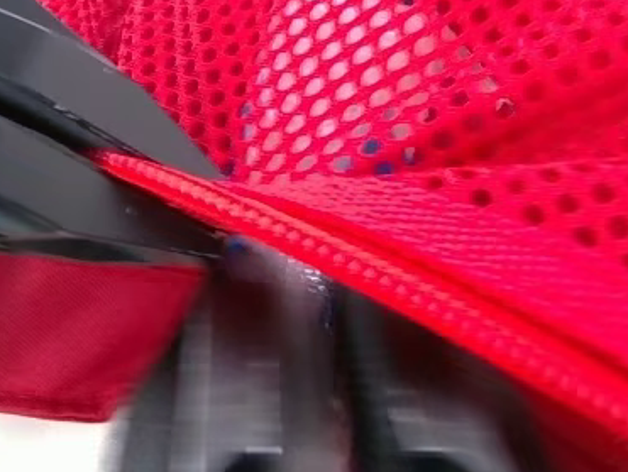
Prompt: Is it the case that the surface at (131, 104) is closer to the camera than the surface at (60, 383)?
Response: Yep.

Prompt: Which is at less depth: the surface at (215, 247) or the surface at (197, 56)?
Response: Closer: the surface at (215, 247)

Prompt: The surface at (31, 4) — depth?
Response: Around 6.6 cm.

